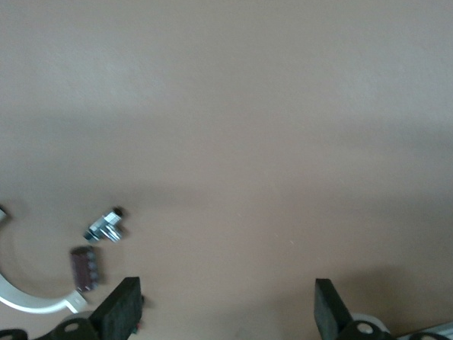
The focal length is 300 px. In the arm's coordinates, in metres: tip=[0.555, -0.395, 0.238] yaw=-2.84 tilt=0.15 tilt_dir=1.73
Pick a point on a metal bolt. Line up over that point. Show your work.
Metal bolt: pixel (106, 226)
Where the gripper would land: (241, 187)
Error right in the picture ≈ -0.187 m
Error up in the picture ≈ -0.049 m
Picture right, in the arm's axes = (cos(yaw), sin(yaw)) = (cos(-2.84), sin(-2.84)) = (-0.955, -0.297)
Picture up, in the arm's axes = (-sin(yaw), cos(yaw)) = (0.297, -0.955)
Move = error right × picture right + error up × picture up = -0.187 × (-0.955, -0.297) + (-0.049) × (0.297, -0.955) = (0.164, 0.102) m
Goal = tip + move = (0.555, -0.395) + (0.164, 0.102) = (0.719, -0.293) m
Distance to move = √(0.164² + 0.102²) = 0.193 m
Lined up to begin with (within 0.02 m)? 0.193 ≥ 0.02, so no
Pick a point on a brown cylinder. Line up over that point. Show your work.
Brown cylinder: pixel (85, 270)
Where the gripper would land: (241, 187)
Error right in the picture ≈ -0.225 m
Error up in the picture ≈ -0.112 m
Picture right, in the arm's axes = (cos(yaw), sin(yaw)) = (cos(-2.84), sin(-2.84)) = (-0.955, -0.297)
Picture up, in the arm's axes = (-sin(yaw), cos(yaw)) = (0.297, -0.955)
Move = error right × picture right + error up × picture up = -0.225 × (-0.955, -0.297) + (-0.112) × (0.297, -0.955) = (0.182, 0.174) m
Goal = tip + move = (0.555, -0.395) + (0.182, 0.174) = (0.737, -0.221) m
Distance to move = √(0.182² + 0.174²) = 0.252 m
Lined up to begin with (within 0.02 m)? 0.252 ≥ 0.02, so no
